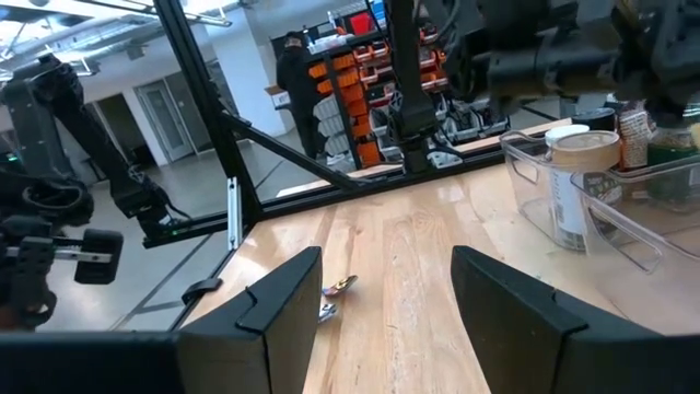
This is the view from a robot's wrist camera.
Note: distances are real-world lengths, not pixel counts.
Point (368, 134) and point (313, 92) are 20.2 in apart.
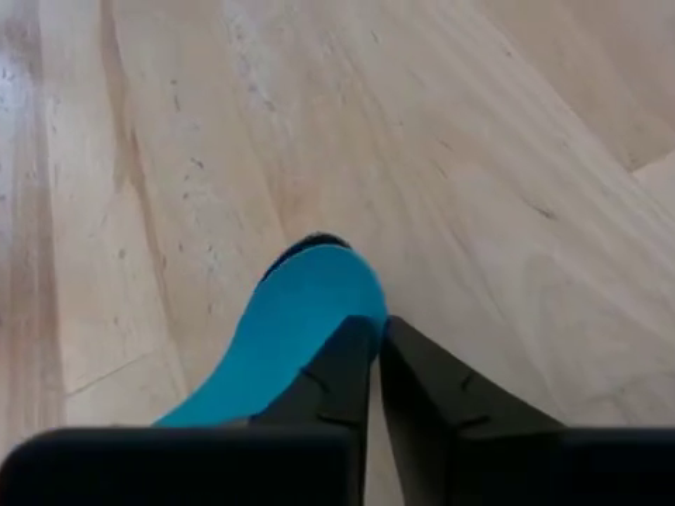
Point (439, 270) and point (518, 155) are 1.6 in apart.
